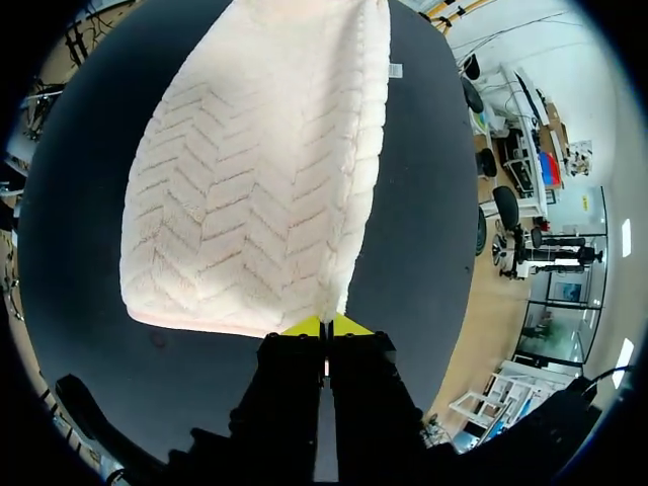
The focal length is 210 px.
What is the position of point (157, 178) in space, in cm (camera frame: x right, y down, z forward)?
(-12.3, -4.4, 11.1)

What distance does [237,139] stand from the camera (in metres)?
0.133

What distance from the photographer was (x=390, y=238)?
0.218 metres

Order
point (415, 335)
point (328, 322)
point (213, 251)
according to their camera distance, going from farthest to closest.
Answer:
point (415, 335), point (213, 251), point (328, 322)

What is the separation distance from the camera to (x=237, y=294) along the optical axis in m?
0.132

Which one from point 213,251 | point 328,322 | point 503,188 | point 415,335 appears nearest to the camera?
point 328,322

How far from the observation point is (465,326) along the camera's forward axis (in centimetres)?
154.7

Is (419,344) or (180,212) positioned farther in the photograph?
(419,344)

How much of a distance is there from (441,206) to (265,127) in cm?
23.6

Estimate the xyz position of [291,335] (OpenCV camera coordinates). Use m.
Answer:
(-0.016, 0.040, 0.083)

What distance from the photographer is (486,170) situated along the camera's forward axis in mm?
1295

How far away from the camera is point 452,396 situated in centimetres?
156.2

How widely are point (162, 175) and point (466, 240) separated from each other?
1.240 feet

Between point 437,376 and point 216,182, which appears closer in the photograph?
point 216,182

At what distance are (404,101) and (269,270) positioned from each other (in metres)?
0.275

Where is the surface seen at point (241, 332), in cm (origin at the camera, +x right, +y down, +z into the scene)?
(-6.3, 6.6, 13.4)

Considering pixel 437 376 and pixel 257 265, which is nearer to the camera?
pixel 257 265

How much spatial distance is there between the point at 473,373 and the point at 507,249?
1.500 metres

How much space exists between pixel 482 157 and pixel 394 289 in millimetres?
1742

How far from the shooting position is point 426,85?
0.861 ft

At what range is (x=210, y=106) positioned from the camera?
0.123 metres

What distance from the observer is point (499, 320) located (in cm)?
193.0

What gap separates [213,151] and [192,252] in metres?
0.072
